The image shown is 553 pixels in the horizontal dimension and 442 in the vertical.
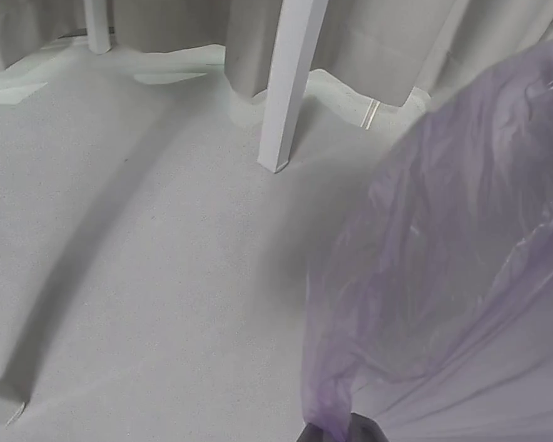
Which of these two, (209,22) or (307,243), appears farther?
(209,22)

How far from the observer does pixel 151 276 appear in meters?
0.273

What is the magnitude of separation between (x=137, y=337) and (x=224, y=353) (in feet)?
0.233

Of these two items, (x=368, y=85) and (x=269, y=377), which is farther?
(x=368, y=85)

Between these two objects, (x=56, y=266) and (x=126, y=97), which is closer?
(x=56, y=266)

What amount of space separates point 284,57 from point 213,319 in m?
0.224

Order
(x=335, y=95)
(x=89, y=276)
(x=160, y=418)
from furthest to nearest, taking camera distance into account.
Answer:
(x=335, y=95) > (x=89, y=276) > (x=160, y=418)

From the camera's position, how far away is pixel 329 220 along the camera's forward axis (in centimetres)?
33.5

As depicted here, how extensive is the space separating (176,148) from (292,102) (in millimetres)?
148

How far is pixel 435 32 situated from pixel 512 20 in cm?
12.0

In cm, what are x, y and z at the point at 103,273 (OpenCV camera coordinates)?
(-15.2, 4.3, 26.9)

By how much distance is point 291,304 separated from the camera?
273 millimetres

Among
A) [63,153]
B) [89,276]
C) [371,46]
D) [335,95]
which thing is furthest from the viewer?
[335,95]

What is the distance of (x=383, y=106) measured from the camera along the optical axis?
50.0 centimetres

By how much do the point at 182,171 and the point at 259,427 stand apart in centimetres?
25.8

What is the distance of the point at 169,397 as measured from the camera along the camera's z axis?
0.218 m

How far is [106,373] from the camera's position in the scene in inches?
8.75

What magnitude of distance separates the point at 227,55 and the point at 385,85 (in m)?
0.220

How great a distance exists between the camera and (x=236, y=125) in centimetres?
40.4

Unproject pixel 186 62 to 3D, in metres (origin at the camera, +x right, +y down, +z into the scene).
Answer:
(-0.143, -0.241, 0.474)

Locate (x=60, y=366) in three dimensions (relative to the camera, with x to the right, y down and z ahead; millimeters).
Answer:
(-174, 107, 219)

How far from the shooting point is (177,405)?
21.5 centimetres

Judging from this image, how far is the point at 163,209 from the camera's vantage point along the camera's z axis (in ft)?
1.034
